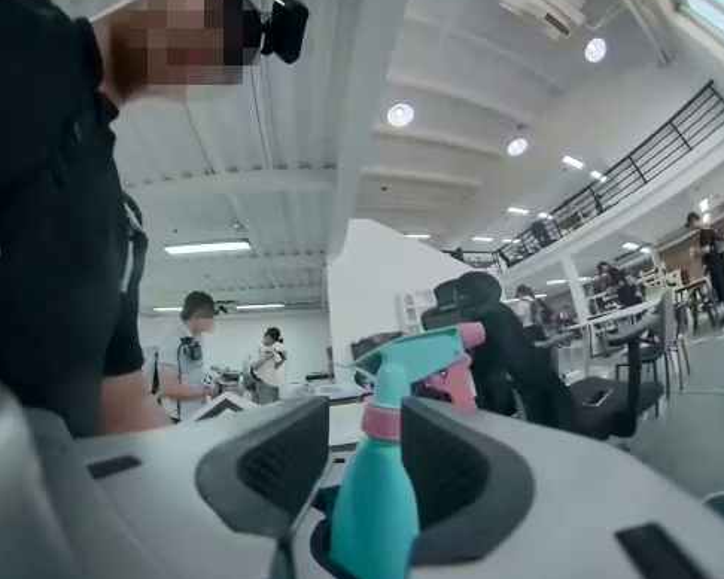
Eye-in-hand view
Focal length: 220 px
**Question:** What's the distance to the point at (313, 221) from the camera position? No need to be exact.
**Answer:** 2.9 metres

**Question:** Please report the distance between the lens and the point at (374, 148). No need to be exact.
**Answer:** 5.1 metres

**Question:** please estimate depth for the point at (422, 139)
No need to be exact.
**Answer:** 4.9 metres

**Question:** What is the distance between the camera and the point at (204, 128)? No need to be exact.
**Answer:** 1.4 metres

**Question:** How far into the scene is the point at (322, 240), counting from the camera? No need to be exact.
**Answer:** 3.4 metres

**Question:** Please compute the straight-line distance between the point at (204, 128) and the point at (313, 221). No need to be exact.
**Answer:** 1.7 metres

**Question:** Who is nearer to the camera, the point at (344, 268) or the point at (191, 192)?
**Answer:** The point at (191, 192)

